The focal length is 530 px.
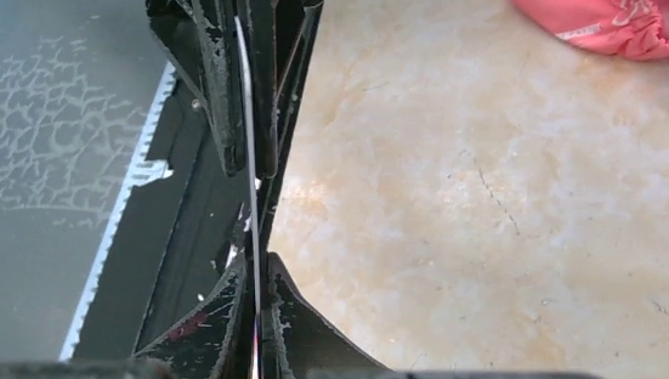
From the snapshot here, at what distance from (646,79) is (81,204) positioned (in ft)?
1.392

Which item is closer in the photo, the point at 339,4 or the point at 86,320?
the point at 86,320

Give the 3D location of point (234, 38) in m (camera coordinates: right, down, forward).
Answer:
(-0.023, -0.034, 0.116)

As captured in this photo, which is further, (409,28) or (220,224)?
(409,28)

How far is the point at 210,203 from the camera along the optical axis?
15.60 inches

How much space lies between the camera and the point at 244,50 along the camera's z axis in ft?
0.380

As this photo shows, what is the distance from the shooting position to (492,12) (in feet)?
1.347

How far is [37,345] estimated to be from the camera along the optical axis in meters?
0.374

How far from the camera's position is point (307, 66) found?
1.427 ft

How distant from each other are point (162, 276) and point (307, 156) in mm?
141

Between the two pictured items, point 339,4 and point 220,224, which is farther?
point 339,4

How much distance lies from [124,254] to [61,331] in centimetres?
7.4

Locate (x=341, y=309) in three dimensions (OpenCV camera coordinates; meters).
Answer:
(0.004, 0.076, 0.335)

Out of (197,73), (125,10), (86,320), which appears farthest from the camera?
(125,10)

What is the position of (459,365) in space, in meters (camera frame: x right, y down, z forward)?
(0.069, 0.099, 0.304)

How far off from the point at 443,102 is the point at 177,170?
21.1cm

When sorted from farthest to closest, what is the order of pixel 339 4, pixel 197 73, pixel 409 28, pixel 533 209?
pixel 339 4 > pixel 409 28 > pixel 533 209 > pixel 197 73

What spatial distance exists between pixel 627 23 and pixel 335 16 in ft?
0.708

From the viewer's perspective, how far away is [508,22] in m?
0.402

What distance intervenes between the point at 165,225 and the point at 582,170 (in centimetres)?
28.8

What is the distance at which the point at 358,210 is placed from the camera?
14.32 inches

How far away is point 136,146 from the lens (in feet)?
1.445

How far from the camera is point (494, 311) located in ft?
1.024
